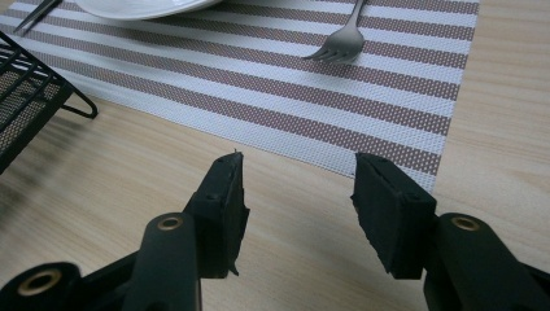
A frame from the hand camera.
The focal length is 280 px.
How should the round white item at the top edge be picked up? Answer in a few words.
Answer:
Grip the rim, keep it level
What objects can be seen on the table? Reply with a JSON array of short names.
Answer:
["plate", "fork", "striped placemat", "black wire mesh rack", "dark utensil"]
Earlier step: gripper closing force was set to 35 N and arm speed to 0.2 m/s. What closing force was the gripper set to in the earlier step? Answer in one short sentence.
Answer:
The gripper closing force was set to 35 N.
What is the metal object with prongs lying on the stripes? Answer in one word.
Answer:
Fork
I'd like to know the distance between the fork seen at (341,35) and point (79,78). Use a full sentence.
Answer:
The real-world distance between the fork seen at (341,35) and point (79,78) is approximately 20.5 cm.
